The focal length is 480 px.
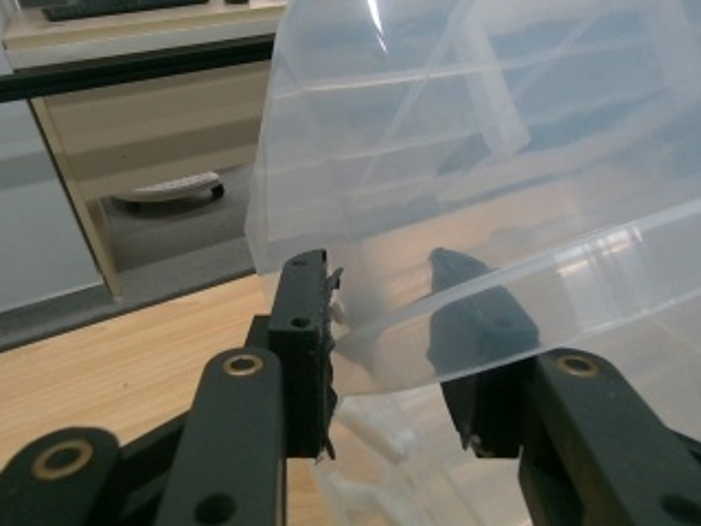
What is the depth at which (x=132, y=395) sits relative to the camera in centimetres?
36.1

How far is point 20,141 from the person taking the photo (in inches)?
43.10

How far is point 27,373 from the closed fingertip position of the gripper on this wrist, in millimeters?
391

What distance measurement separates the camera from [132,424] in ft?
1.115

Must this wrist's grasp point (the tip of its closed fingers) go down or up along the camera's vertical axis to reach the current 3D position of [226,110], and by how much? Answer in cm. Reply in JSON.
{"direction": "up", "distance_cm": 43.5}

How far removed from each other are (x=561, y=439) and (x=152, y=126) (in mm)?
1362

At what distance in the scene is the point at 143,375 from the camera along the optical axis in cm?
37.8

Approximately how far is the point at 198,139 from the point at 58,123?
1.134ft

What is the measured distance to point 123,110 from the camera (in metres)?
1.197

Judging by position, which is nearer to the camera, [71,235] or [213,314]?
[213,314]

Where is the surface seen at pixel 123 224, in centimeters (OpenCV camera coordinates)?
(-86.4, -14.6, 177.3)

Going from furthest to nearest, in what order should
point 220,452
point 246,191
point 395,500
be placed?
point 246,191, point 395,500, point 220,452

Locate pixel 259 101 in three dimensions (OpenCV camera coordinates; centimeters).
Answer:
(-26.1, -46.2, 135.1)

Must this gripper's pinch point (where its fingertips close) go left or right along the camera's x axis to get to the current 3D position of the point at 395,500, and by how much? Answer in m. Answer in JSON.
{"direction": "right", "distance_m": 0.022}

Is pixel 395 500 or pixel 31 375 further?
pixel 31 375

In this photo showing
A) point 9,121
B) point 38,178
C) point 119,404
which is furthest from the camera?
point 38,178

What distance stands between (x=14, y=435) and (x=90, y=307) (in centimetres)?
116.2

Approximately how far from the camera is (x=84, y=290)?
135.0 cm

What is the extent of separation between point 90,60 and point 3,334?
2.611 feet

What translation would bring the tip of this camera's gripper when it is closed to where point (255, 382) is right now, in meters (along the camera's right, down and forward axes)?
(-0.019, 0.011, -0.043)

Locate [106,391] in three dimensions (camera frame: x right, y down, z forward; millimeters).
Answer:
(-193, 101, 366)

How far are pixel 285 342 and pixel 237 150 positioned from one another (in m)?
1.391

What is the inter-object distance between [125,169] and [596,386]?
1.389m

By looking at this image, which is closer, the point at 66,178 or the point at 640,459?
the point at 640,459

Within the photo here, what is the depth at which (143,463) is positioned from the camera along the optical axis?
0.215ft

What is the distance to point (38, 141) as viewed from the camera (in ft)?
3.653

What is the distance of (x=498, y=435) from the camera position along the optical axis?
0.287 feet
